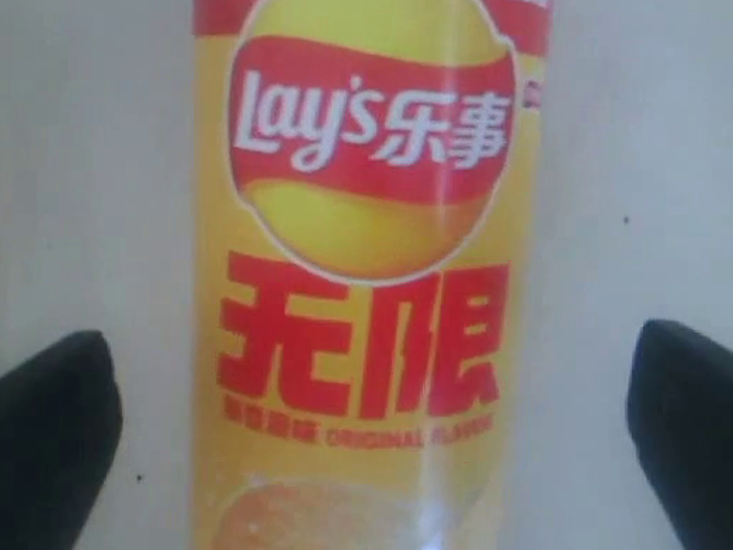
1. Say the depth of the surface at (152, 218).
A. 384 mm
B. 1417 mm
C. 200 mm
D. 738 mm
C
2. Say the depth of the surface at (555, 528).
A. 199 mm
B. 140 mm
A
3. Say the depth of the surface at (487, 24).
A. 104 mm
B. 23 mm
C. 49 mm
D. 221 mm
A
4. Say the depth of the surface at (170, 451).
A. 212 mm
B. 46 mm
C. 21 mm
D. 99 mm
A
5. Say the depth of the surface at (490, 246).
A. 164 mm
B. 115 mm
B
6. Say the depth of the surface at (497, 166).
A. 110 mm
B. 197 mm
A
